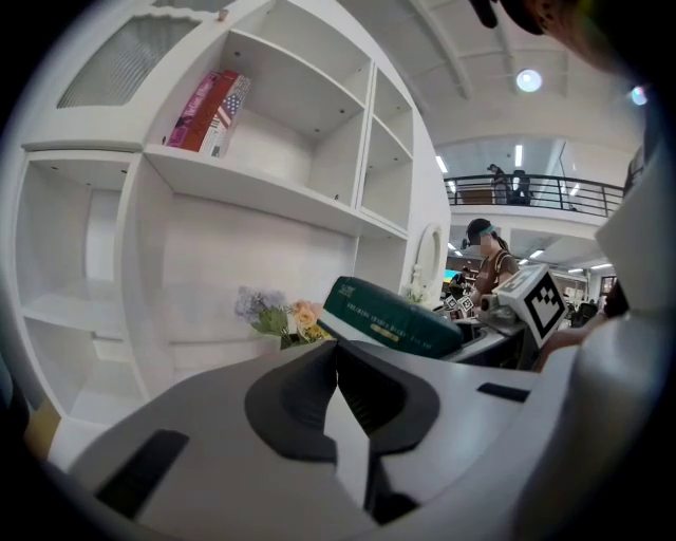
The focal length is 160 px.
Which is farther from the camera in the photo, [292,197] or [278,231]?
[278,231]

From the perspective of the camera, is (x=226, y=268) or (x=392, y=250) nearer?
(x=226, y=268)

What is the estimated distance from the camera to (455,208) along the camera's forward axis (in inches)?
133.82

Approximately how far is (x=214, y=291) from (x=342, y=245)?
0.51 m

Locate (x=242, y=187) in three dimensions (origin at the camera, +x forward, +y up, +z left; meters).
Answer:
(0.264, 0.156, 0.180)

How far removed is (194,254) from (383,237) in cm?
62.4

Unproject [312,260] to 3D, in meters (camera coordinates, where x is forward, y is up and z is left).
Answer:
(0.604, 0.030, 0.091)

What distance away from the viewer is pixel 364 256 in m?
0.70

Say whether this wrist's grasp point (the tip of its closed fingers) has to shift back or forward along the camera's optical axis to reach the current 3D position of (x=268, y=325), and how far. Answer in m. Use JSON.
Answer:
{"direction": "forward", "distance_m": 0.299}

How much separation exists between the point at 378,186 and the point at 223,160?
616 mm

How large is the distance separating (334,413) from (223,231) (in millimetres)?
588

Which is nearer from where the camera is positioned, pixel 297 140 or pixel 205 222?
pixel 205 222

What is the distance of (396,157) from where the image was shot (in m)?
0.54

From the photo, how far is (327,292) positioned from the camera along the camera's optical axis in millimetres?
675

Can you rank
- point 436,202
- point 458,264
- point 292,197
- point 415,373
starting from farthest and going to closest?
point 458,264 > point 436,202 > point 292,197 > point 415,373

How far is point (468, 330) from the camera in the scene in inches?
6.49

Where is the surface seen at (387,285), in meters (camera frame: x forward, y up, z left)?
(0.608, -0.069, -0.202)

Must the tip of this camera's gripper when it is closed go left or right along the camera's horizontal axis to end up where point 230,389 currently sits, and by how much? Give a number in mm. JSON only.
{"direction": "left", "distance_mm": 51}

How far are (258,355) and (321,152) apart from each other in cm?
73.9

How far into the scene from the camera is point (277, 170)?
1.482 feet

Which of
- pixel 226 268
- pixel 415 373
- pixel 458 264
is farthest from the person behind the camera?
pixel 458 264

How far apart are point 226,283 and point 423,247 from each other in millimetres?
1341

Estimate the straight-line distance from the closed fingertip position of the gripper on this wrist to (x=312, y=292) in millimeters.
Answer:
526

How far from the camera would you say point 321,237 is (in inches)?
24.27

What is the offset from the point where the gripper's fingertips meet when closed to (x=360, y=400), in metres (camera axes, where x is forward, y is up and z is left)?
(-0.030, -0.027, -0.007)

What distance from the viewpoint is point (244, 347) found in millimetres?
460

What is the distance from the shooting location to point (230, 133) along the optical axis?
0.29m
